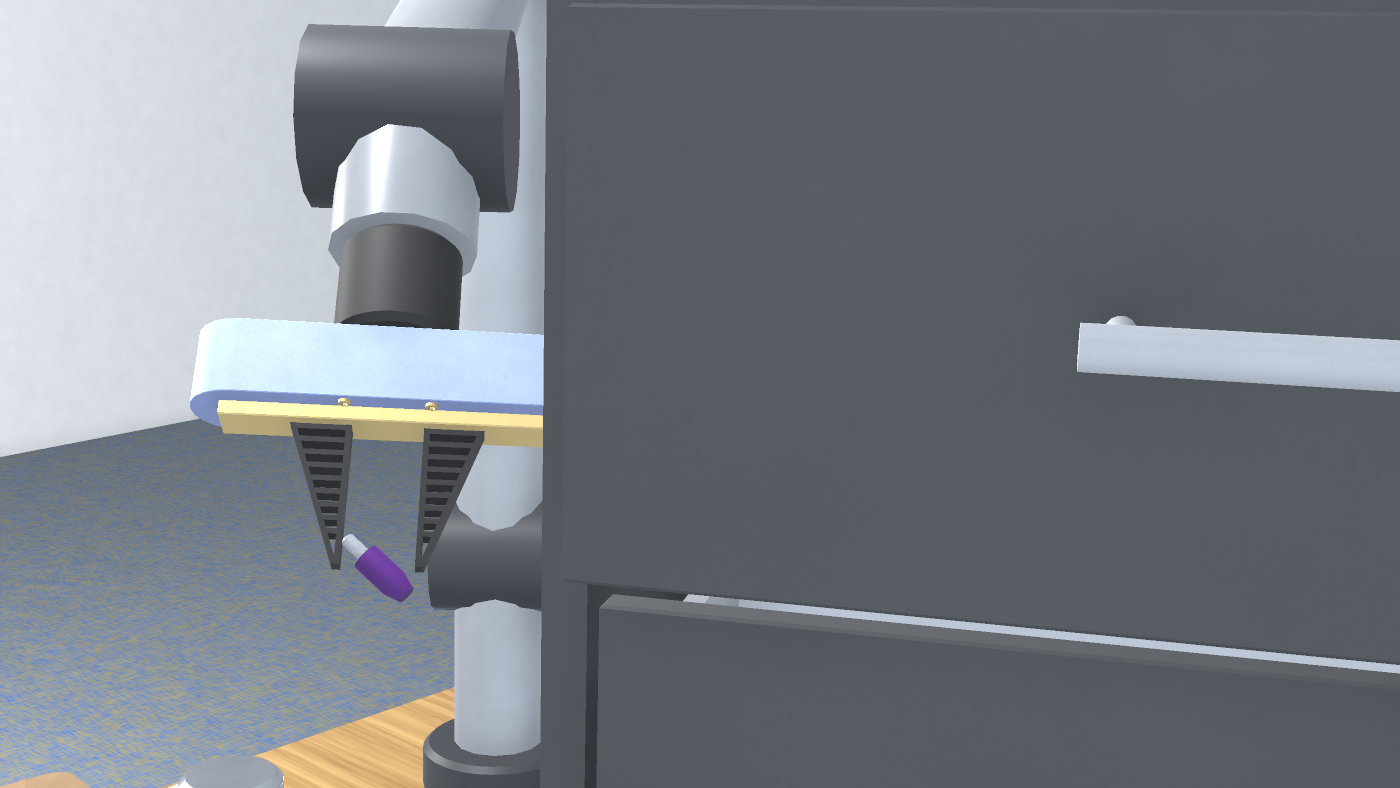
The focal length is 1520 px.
How much farther away does the point at (x=152, y=67) sit than the plug at (x=379, y=569)? Round it. Answer in a sentence. Depth-wise, the point at (x=152, y=67) exceeds the plug at (x=379, y=569) by 173 in.
Distance between the point at (x=678, y=759) and the plug at (x=379, y=569) please
Round it. Answer in a sentence. Measured point to point, the point at (x=678, y=759) and the plug at (x=379, y=569) are 7 in apart.
Find the distance between the point at (x=487, y=634) and the camera. Round it. Answer in a sentence. From the look of it, the point at (x=487, y=634) is 41 in from the camera.
I wonder if the point at (x=443, y=709) is further away from the camera than the point at (x=678, y=759). Yep
What's the spatial distance between the point at (x=443, y=709) and the point at (x=1057, y=462)? Round it. Answer in a sentence. Taking depth into account, the point at (x=443, y=709) and the point at (x=1057, y=462) are 37 in apart.
Quick one: depth of the point at (x=455, y=617)? Round it. Answer in a sentence. From where the picture was taken, the point at (x=455, y=617) is about 42 in away.
Checking: how far is the point at (x=487, y=634) from the point at (x=152, y=67)? Round it. Answer in a sentence. As the crow flies, the point at (x=487, y=634) to the point at (x=152, y=67) is 174 in.
